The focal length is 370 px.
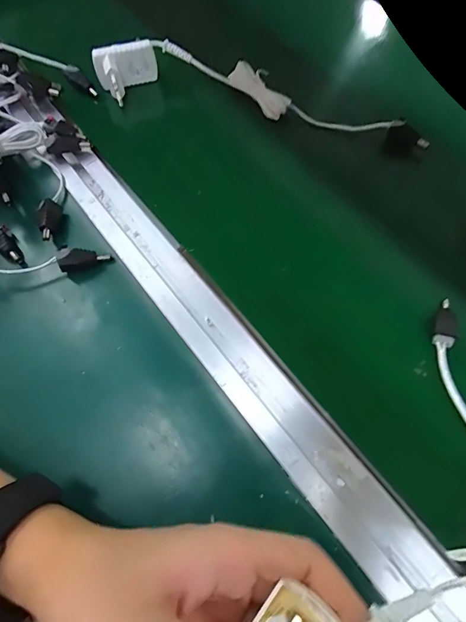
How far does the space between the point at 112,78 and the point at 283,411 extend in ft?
1.121

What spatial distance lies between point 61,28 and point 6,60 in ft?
1.518

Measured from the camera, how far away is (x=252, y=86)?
0.374 meters

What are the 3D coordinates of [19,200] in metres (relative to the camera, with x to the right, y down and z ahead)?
(-0.194, -0.101, 0.339)

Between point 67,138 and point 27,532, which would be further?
point 67,138

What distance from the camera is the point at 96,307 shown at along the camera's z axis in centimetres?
28.6

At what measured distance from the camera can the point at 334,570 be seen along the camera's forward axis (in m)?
0.169

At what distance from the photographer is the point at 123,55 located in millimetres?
360

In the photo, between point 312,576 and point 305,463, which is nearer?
point 312,576

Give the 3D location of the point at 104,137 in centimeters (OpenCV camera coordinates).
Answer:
(-14.7, -19.7, 42.3)

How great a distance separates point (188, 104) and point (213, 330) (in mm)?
294

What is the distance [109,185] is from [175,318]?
0.151 m

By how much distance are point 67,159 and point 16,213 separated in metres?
0.069

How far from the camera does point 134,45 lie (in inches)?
14.13

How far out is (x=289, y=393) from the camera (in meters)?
0.268

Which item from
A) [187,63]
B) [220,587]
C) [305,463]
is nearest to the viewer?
[220,587]

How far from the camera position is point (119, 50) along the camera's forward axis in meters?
0.353

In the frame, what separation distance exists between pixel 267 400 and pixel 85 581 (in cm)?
14.7

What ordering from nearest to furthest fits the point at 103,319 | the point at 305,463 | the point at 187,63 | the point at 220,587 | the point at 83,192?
the point at 220,587 → the point at 305,463 → the point at 103,319 → the point at 83,192 → the point at 187,63

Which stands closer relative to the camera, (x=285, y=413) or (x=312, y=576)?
(x=312, y=576)

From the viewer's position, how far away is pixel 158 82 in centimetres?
40.3

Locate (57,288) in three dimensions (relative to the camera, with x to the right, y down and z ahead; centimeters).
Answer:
(-14.5, -1.9, 30.7)

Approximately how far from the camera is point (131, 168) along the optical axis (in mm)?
460
